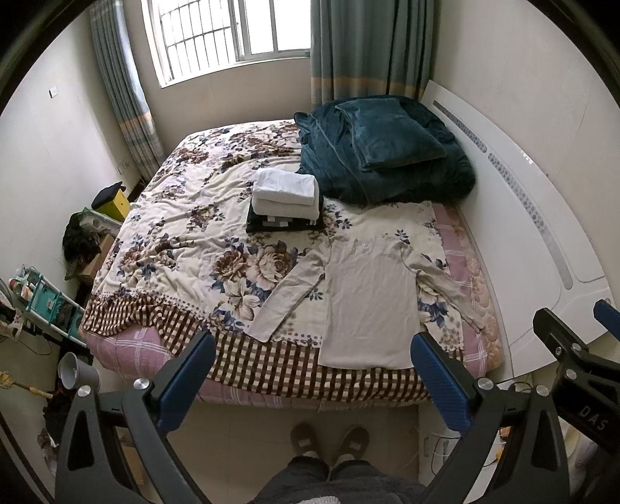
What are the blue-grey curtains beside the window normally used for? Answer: Blocking light and providing privacy
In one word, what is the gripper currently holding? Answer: Nothing
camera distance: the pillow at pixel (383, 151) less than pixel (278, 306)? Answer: no
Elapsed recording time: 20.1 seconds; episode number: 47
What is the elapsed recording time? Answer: 20.1 seconds
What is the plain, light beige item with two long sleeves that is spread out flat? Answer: A long-sleeved shirt
